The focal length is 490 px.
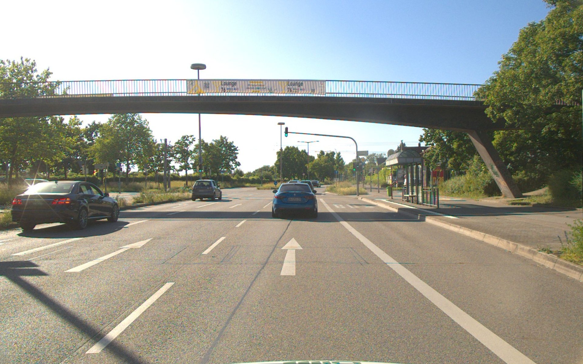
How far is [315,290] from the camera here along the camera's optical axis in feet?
23.5

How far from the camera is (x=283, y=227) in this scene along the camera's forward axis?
625 inches

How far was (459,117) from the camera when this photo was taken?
29.2 metres

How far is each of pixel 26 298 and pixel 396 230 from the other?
1042 cm

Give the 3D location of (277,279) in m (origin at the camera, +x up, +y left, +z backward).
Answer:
(-1.53, 0.30, -7.79)

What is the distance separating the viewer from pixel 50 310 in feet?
20.0

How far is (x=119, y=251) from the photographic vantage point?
10963 millimetres

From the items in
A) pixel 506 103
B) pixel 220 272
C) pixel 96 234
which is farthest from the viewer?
pixel 506 103

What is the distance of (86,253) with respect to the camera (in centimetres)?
1079

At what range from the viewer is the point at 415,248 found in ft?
36.3

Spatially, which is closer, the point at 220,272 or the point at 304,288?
the point at 304,288

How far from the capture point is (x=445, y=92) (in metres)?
31.9

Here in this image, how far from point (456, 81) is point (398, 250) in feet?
64.6

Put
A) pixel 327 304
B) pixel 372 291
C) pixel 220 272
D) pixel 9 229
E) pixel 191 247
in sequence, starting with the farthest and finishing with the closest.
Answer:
1. pixel 9 229
2. pixel 191 247
3. pixel 220 272
4. pixel 372 291
5. pixel 327 304

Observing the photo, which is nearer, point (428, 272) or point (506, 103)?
point (428, 272)

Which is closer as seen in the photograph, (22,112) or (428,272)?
(428,272)

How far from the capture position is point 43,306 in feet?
20.6

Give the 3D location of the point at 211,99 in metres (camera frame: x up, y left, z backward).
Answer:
(4.34, 4.84, -28.03)

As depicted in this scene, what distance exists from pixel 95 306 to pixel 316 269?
12.3 ft

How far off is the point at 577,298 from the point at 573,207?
51.1ft

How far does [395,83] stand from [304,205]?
12.1m

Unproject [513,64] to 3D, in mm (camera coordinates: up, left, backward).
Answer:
(5315, -10539, -23754)

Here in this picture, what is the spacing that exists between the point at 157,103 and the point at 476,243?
72.3ft
